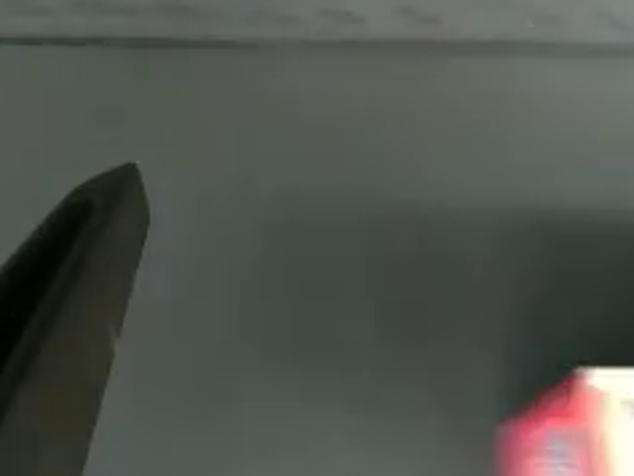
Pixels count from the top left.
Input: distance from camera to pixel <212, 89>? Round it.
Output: 30 centimetres
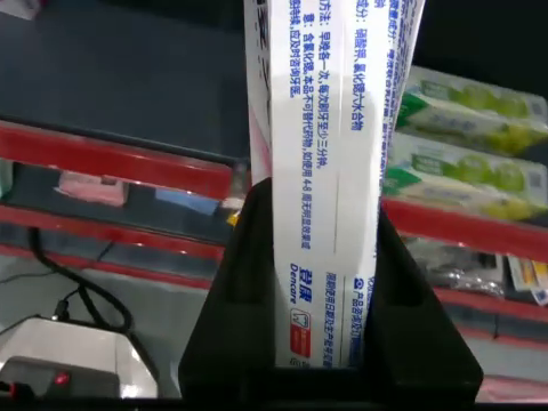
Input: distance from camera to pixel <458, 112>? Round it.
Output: 32 centimetres
